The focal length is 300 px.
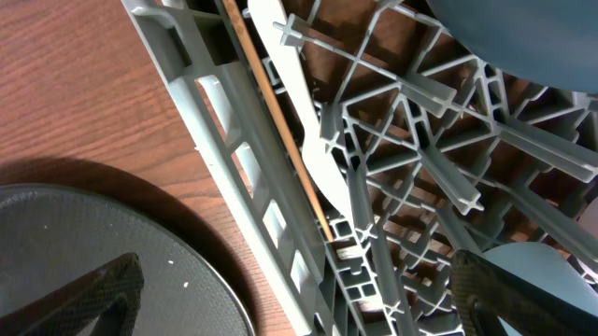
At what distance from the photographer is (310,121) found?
0.684ft

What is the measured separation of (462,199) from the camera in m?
0.146

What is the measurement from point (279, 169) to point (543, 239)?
0.206m

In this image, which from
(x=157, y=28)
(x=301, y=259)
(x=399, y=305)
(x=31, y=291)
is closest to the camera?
(x=157, y=28)

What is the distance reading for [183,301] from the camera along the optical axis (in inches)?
12.50

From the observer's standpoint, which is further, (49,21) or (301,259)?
(49,21)

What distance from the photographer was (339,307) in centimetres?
25.3

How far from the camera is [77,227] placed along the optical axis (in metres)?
0.296

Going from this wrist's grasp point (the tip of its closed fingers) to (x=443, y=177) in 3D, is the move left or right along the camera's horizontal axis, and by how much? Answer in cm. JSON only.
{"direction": "right", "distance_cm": 8.3}

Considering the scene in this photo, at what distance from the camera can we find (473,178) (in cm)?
20.8

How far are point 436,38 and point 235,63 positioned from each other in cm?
12.4

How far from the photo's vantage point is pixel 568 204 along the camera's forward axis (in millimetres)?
214

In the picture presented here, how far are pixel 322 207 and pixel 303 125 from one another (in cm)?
7.1

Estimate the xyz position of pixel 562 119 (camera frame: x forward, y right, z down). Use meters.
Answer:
(0.197, 0.175, -0.031)

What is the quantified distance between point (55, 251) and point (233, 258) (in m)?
0.191

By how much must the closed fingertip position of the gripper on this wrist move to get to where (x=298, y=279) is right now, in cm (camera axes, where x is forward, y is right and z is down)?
(9.8, 0.2, 3.7)

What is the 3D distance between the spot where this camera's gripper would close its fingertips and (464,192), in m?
0.101

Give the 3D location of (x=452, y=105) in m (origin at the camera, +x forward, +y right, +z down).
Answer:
(0.192, 0.100, -0.039)

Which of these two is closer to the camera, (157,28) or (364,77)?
(157,28)

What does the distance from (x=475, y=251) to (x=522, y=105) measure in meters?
0.099

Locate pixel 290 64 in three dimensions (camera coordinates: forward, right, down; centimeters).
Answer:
(19.4, -0.4, -6.5)

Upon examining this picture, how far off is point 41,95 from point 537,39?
1.112 ft

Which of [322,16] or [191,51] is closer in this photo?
[191,51]

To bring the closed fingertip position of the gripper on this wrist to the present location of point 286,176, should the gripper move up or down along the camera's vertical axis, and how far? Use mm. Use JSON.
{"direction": "up", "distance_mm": 28}

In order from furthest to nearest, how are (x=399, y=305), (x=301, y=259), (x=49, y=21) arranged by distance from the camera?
(x=49, y=21), (x=301, y=259), (x=399, y=305)

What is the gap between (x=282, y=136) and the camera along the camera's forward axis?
0.711 feet

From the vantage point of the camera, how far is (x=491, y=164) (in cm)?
22.9
